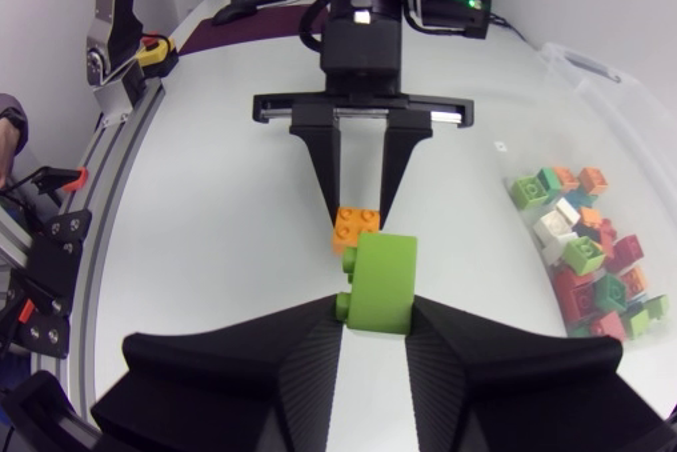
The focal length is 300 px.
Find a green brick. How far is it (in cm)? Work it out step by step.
Location: (381, 284)
Edges: (371, 331), (382, 234)
Span in the image = √((382 − 371)² + (331 − 234)²) = 98 px
Real span ≈ 3.2 cm
Depth = focal length × real span ÷ span in the image = 300 × 3.2 ÷ 98 = 9.8 cm
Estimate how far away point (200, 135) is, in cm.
34.0
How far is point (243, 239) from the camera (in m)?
0.268
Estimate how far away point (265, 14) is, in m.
0.612
